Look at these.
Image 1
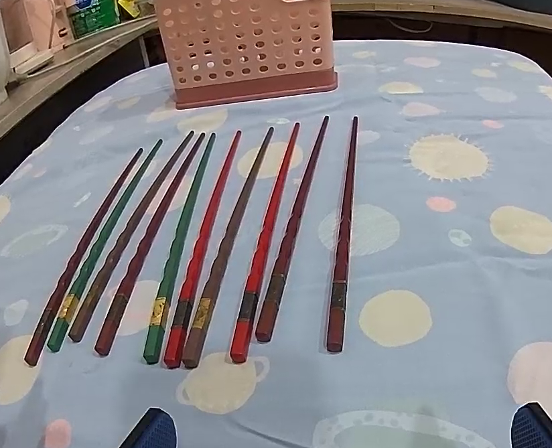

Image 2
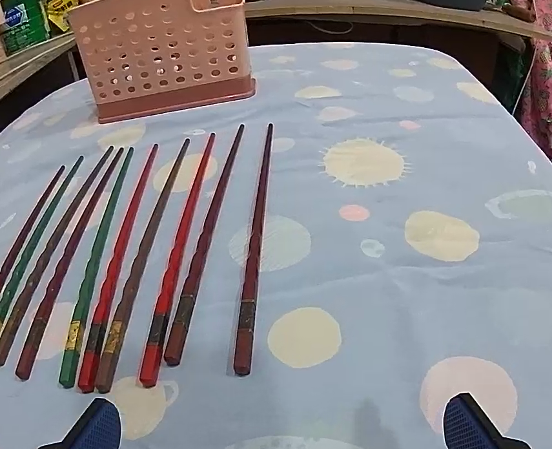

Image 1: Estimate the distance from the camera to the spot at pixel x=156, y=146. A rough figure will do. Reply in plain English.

It's 39 centimetres away.

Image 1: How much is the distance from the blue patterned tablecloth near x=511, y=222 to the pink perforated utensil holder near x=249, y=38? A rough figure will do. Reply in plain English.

Roughly 31 centimetres in a straight line.

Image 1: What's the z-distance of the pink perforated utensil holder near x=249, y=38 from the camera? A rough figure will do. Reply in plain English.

I'd estimate 41 centimetres.

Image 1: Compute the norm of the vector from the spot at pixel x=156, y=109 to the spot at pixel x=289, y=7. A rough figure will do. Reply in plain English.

That's roughly 20 centimetres.

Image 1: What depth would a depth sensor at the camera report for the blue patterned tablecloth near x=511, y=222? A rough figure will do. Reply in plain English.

Depth: 23 centimetres.

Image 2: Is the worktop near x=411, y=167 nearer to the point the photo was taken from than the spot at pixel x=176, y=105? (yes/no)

yes

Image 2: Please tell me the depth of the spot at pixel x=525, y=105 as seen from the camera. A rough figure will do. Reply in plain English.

It's 86 centimetres away.

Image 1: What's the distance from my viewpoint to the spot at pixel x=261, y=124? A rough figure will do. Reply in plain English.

Close to 39 centimetres.

